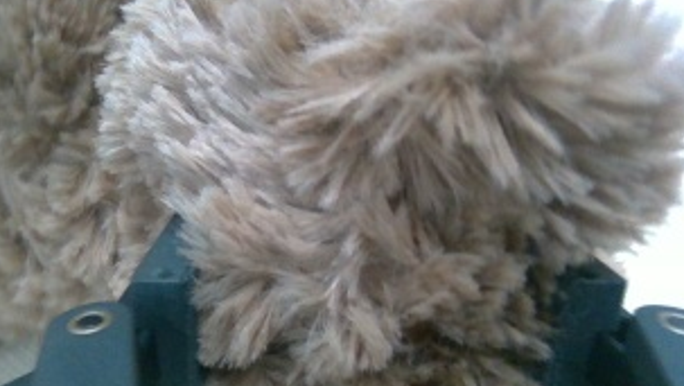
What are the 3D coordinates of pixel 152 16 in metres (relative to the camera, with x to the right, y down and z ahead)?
(-0.033, -0.030, 0.083)

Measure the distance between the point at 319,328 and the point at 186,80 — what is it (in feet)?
0.144

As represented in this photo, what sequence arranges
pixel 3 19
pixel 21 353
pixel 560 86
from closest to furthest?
pixel 560 86
pixel 3 19
pixel 21 353

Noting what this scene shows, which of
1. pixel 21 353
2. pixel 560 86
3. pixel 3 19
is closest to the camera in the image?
pixel 560 86

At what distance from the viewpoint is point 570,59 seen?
0.226ft

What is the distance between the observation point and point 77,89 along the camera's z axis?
0.114m

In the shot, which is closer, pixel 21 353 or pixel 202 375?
pixel 202 375

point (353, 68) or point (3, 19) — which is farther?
point (3, 19)

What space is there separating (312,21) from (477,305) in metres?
0.049

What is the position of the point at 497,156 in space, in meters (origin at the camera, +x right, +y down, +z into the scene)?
(0.021, -0.005, 0.068)

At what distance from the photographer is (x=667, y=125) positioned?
6.8cm

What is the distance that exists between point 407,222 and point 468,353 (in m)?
0.023

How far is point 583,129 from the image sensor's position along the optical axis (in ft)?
0.226

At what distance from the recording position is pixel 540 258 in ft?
0.243

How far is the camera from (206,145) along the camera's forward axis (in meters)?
0.074

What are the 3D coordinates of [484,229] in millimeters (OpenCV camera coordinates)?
(20, 5, 72)

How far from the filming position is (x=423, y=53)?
70 mm

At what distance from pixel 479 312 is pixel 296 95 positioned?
1.63 inches

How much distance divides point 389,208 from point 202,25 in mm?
42

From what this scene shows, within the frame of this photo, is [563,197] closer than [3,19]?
Yes

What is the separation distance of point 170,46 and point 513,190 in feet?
0.189

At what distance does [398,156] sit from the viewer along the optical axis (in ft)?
0.230

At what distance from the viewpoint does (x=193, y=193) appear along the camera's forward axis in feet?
0.246
